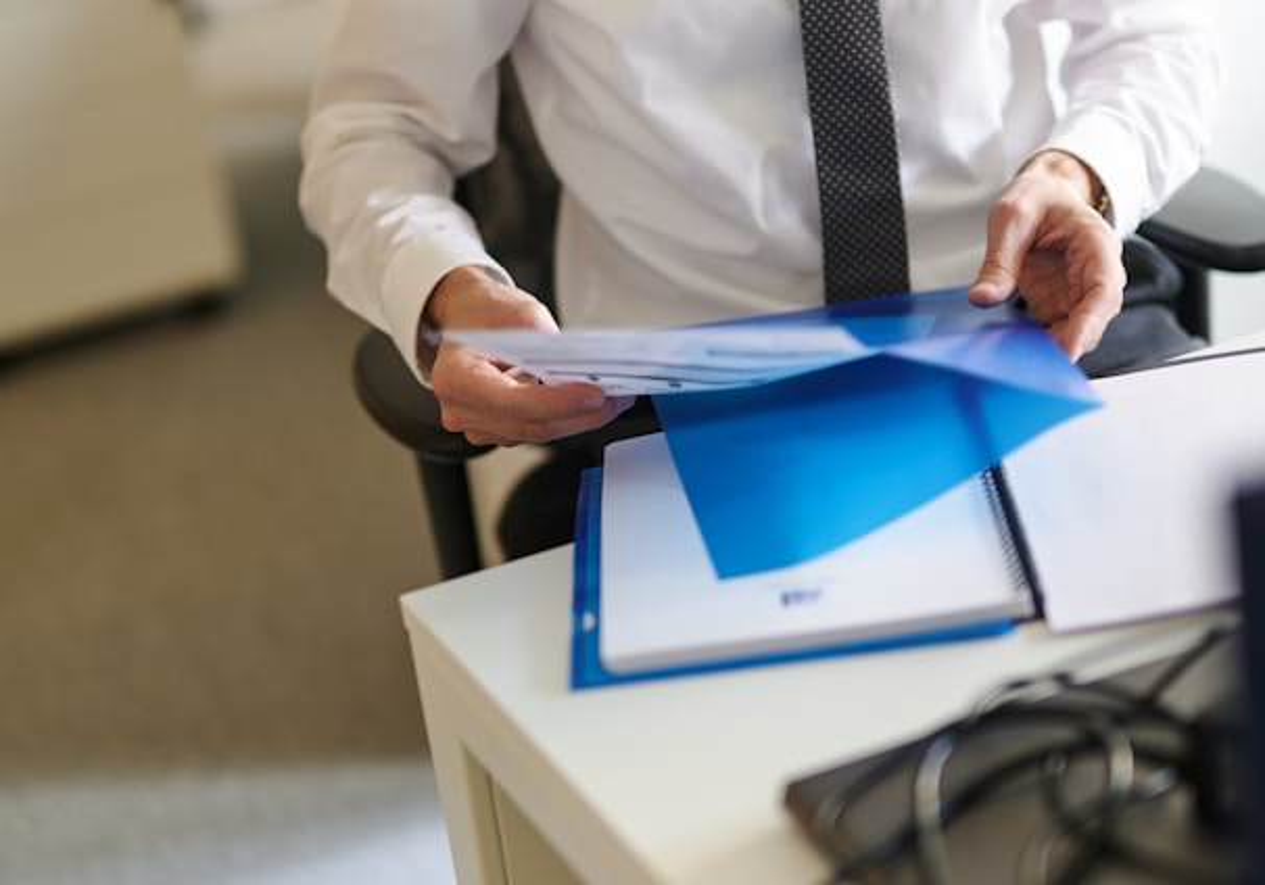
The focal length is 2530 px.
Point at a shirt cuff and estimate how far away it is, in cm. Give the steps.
Location: (422, 282)
Endpoints: (391, 339), (458, 234)
Span in pixels = √((458 − 391)² + (339 − 234)²) = 125 px
Physical span ≈ 7.7 cm
Depth = focal length × physical span ÷ span in pixels = 2530 × 7.7 ÷ 125 = 155.8 cm
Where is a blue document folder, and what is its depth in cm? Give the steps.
Location: (773, 604)
Endpoints: (573, 600), (1028, 583)
Span in pixels = √((1028 − 573)² + (600 − 583)²) = 455 px
Physical span ≈ 22.6 cm
Depth = focal length × physical span ÷ span in pixels = 2530 × 22.6 ÷ 455 = 125.7 cm
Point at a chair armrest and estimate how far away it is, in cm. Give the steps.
Location: (406, 403)
Endpoints: (357, 347), (456, 462)
Span in pixels = √((456 − 357)² + (462 − 347)²) = 152 px
Physical span ≈ 9.5 cm
Depth = focal length × physical span ÷ span in pixels = 2530 × 9.5 ÷ 152 = 158.1 cm
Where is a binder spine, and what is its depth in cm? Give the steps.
Location: (1013, 535)
Endpoints: (990, 468), (1040, 616)
Span in pixels = √((1040 − 990)² + (616 − 468)²) = 156 px
Physical span ≈ 8.0 cm
Depth = focal length × physical span ÷ span in pixels = 2530 × 8.0 ÷ 156 = 129.7 cm
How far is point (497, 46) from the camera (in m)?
1.708
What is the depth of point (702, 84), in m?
1.655
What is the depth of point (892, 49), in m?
1.653
